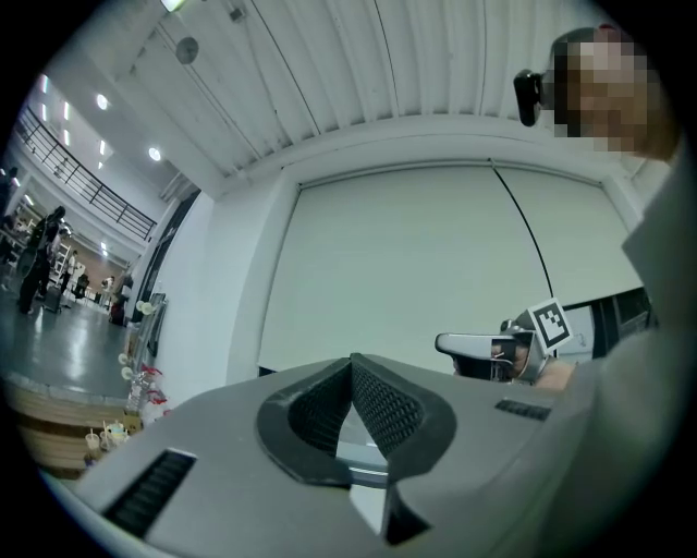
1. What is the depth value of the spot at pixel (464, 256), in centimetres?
The camera is 72.2 centimetres from the spot at pixel (464, 256).
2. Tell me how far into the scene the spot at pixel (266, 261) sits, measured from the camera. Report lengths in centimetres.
Around 98.1 centimetres.
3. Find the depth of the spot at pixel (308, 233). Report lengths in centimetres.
I'd say 108.4 centimetres.
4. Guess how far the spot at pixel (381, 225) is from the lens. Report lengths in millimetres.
It's 935 millimetres away.
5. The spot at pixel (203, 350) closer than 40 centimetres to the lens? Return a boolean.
false
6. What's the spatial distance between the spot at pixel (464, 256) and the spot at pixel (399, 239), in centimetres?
Around 35.4 centimetres, point to point.
